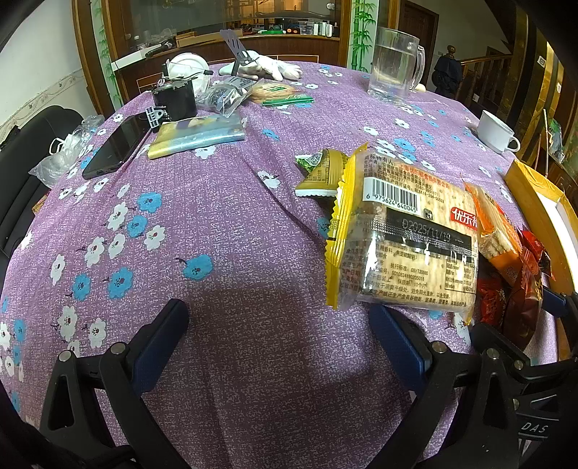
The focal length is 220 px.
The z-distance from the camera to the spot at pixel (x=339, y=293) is 9.2 centimetres.
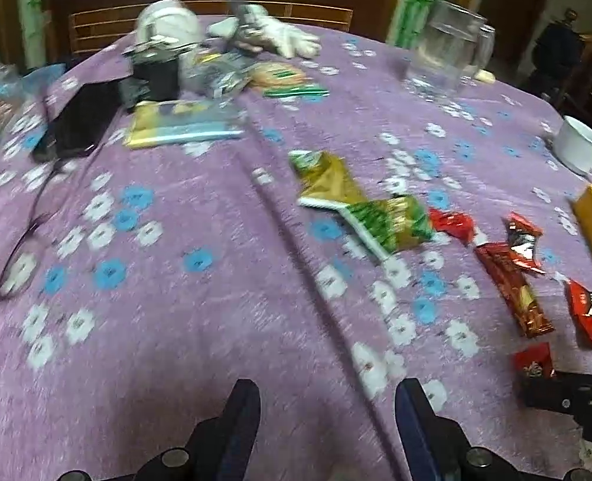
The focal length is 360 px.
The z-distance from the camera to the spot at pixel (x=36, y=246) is 21.4 centimetres.
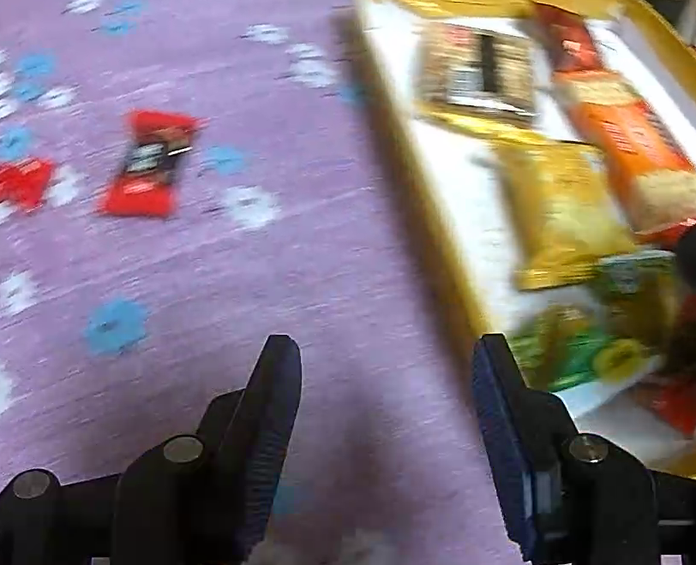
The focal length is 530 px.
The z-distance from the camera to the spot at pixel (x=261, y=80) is 29.1 centimetres.
